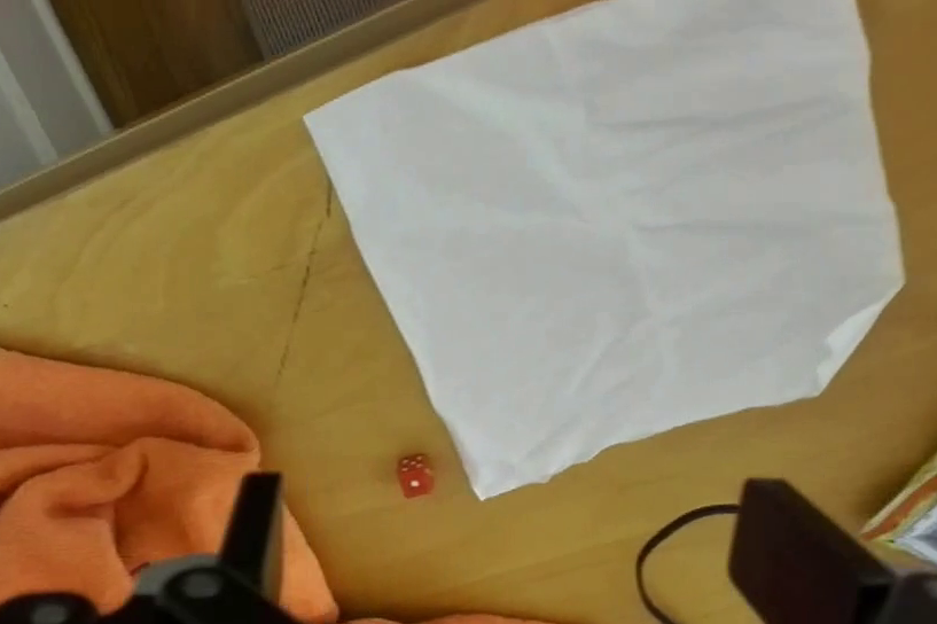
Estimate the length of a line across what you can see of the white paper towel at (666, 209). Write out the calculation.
Real span ≈ 20.6 cm
Edges: (386, 299), (876, 143)
Apparent span = √((876 - 386)² + (299 - 143)²) = 514 px
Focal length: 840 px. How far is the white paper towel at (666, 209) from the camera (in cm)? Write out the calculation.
Distance = focal length × real span / apparent span = 840 × 20.6 / 514 = 33.7 cm
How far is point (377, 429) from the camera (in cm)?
41.7
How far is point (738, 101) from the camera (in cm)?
32.8
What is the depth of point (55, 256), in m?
0.388
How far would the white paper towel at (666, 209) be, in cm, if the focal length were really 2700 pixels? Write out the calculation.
Distance = focal length × real span / apparent span = 2700 × 20.6 / 514 = 108.2 cm
